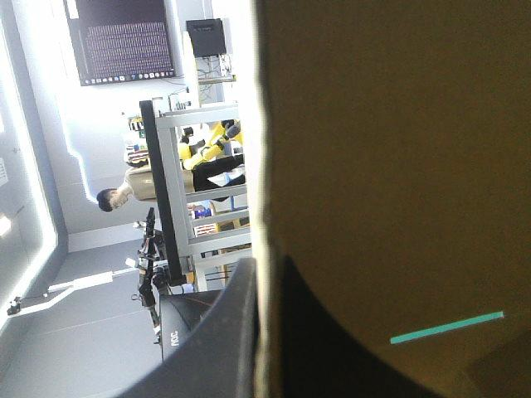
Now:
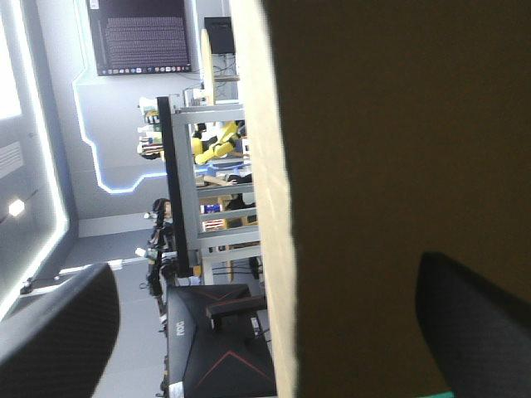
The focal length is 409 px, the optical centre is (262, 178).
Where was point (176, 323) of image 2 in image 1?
[170, 334]
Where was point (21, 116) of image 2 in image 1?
[3, 131]
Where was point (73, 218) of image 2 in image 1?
[62, 233]
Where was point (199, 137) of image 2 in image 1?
[186, 141]
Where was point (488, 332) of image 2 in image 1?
on the gripper
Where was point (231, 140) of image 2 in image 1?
[218, 143]
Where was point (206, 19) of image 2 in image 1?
[187, 22]
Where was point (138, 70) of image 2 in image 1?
[122, 77]
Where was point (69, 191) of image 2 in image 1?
[56, 204]
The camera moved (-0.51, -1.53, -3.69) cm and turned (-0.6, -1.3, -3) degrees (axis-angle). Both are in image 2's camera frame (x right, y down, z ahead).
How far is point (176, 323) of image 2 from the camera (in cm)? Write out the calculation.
Match in image 1: (170, 334)
Lens distortion: small
Without the rotation = (170, 334) rotated by (0.6, 1.3, 3) degrees = (172, 324)
Disparity in x = 172 − 176 = -4 px, too small to triangulate
Depth by eye ≈ 148.7 cm
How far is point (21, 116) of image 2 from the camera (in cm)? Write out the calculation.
Match in image 1: (3, 131)
Lens distortion: small
Without the rotation = (3, 131) rotated by (0.6, 1.3, 3) degrees = (18, 114)
Disparity in x = 18 − 21 = -3 px, too small to triangulate
Depth by eye ≈ 411.6 cm
